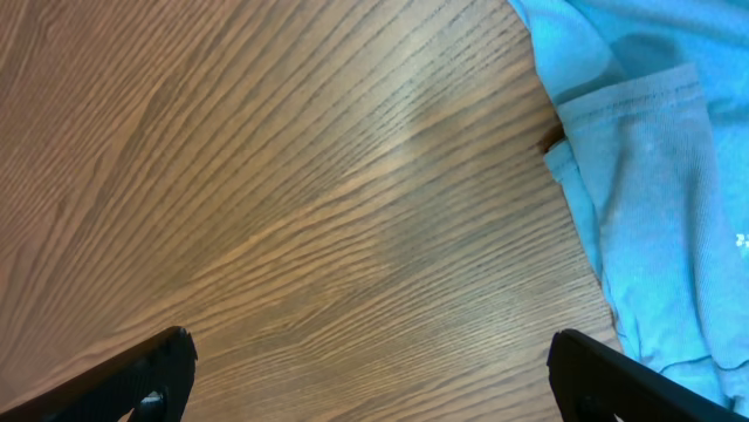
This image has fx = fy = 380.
Q: Teleop check — nudging the hand 71 mm forward, would it still be short of the cloth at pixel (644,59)? Yes or no?
A: yes
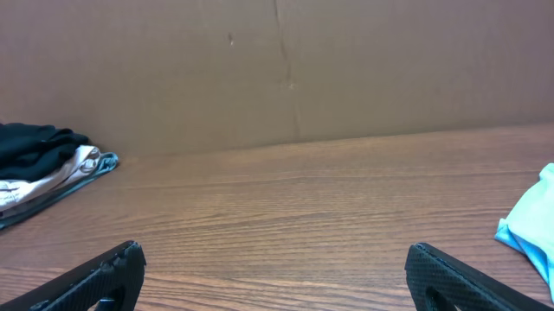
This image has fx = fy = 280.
Q: Teleop check — nudging the hand 270 mm forward, would it still be short of the cloth at pixel (525,229)? Yes or no?
A: no
